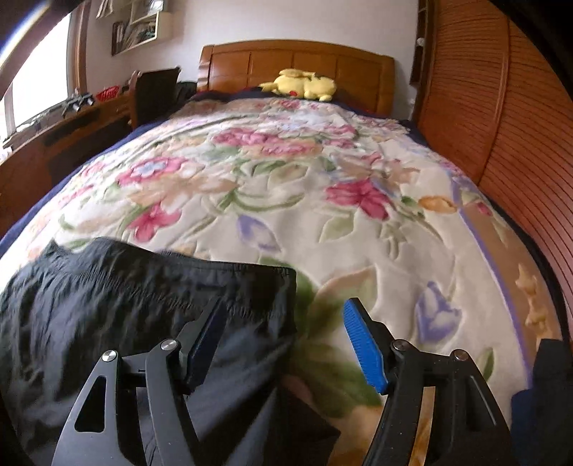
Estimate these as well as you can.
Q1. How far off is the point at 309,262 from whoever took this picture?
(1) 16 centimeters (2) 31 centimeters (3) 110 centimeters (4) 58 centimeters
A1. 2

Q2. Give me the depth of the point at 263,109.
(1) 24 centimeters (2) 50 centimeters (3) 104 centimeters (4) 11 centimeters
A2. 3

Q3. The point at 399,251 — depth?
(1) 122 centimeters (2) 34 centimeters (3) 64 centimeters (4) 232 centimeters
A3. 2

